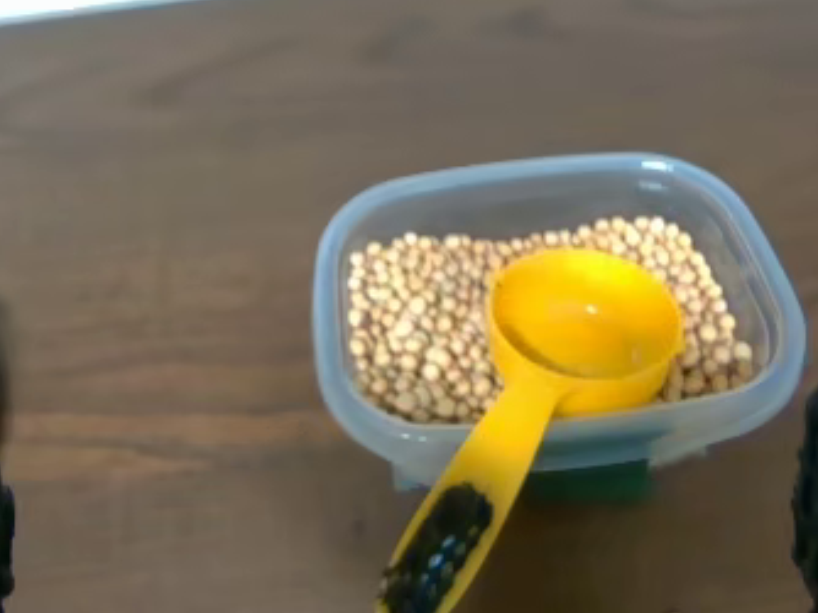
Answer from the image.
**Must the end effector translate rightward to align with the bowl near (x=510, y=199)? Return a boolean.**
true

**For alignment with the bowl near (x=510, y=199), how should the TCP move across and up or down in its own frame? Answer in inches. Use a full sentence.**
The in-plane displacement from the gripper axis to the bowl near (x=510, y=199) amounts to 2 inches right and 2 inches down.

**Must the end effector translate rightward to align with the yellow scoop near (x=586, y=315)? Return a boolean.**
true

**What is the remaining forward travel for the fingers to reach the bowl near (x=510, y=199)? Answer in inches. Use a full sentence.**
Along the gripper's pointing direction, the bowl near (x=510, y=199) lies ahead of the fingertips by 9 inches.

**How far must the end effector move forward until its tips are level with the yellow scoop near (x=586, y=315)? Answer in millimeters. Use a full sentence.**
The yellow scoop near (x=586, y=315) lies ahead of the gripper tips, along the gripper axis, by 171 millimeters.

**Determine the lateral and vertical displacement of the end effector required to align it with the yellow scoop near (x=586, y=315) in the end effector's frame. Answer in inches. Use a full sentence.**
The alignment correction needed for the yellow scoop near (x=586, y=315) in gripper coordinates is 3 inches right and 3 inches down.

